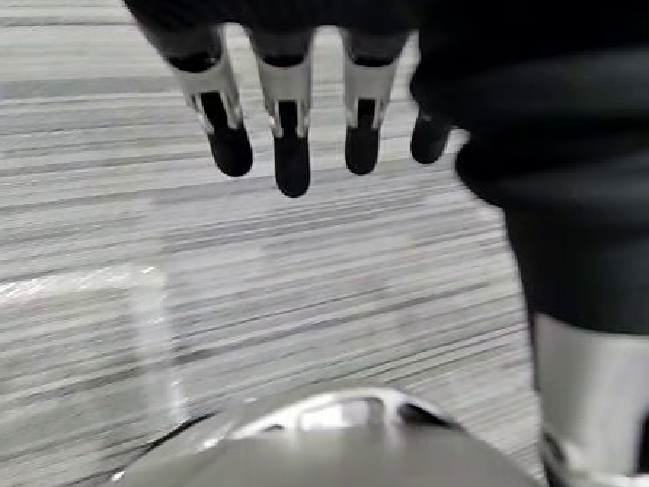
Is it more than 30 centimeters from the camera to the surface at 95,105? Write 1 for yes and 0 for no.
1

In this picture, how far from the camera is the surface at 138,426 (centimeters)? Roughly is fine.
50 centimeters

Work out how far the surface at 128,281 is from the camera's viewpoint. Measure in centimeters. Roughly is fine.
56 centimeters

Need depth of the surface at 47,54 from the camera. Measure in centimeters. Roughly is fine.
64 centimeters

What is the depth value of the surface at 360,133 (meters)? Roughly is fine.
0.16 meters

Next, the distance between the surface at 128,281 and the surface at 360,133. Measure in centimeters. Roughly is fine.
49 centimeters

